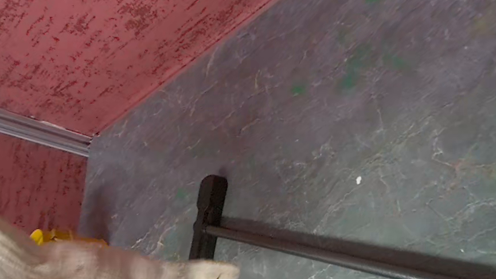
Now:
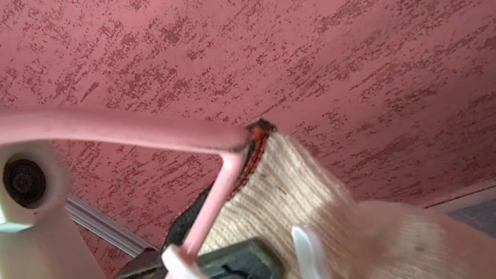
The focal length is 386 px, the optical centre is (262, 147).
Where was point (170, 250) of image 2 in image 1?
moved
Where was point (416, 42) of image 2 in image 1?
out of view
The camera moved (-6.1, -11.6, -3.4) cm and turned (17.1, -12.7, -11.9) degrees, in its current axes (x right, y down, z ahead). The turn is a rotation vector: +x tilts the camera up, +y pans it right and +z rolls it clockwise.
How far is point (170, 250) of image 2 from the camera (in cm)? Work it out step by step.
In image 1: it moved, so can't triangulate
Estimated depth ≈ 11.8 cm
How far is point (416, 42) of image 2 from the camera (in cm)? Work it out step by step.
In image 1: out of view, so can't triangulate
Estimated depth ≈ 42.1 cm
